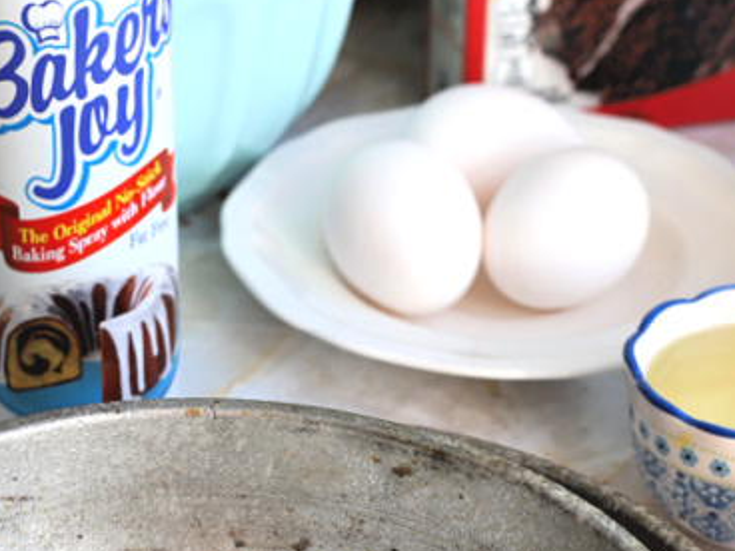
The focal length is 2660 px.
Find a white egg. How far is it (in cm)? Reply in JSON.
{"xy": [404, 226], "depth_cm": 76.5}
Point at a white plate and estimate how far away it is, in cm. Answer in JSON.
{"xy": [482, 320], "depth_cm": 78.6}
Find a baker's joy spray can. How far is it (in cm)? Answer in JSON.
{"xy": [62, 124], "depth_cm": 67.7}
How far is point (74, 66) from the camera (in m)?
0.667
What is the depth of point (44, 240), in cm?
69.2
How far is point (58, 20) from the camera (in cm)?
65.9
